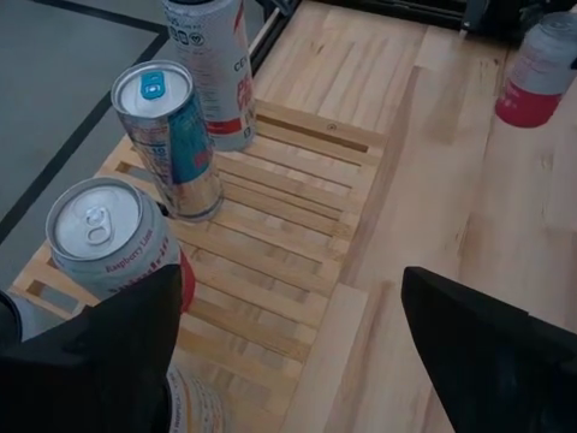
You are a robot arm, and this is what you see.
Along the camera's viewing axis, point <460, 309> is 8.3 centimetres out.
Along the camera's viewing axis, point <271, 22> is 71.5 centimetres out.
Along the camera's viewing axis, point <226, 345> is 28.5 centimetres out.
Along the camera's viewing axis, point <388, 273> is 49.2 centimetres out.
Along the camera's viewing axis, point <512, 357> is 7.0 centimetres out.
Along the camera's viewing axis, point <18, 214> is 145.4 centimetres out.
